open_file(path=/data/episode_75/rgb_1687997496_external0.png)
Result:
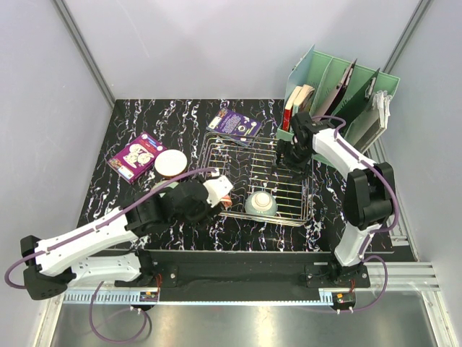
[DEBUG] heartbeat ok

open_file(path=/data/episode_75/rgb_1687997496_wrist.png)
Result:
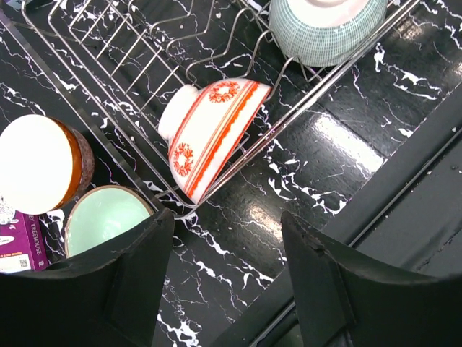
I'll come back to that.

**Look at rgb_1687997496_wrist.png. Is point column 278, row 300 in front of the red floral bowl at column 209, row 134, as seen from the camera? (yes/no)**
No

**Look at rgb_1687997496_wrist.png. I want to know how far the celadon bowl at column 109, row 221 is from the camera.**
33.7 cm

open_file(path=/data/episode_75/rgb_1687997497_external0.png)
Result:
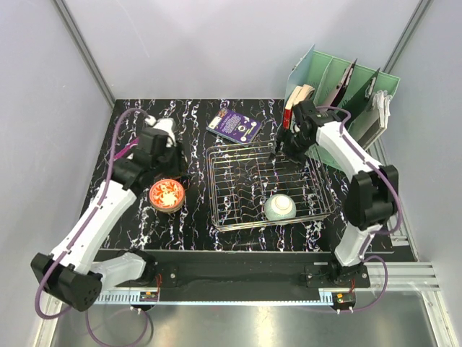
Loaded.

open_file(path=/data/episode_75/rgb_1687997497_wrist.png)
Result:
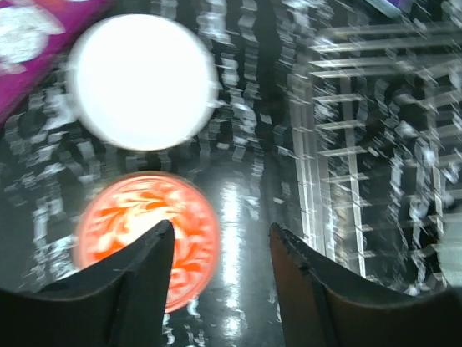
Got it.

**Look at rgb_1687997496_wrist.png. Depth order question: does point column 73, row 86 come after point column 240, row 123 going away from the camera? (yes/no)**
Yes

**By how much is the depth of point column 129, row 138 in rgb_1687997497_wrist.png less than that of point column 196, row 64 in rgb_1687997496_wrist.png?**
7.0 cm

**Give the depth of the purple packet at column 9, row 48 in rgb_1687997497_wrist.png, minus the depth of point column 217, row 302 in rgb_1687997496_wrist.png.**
-6.0 cm

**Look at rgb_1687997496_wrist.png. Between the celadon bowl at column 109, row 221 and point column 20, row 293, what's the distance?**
31.5 cm

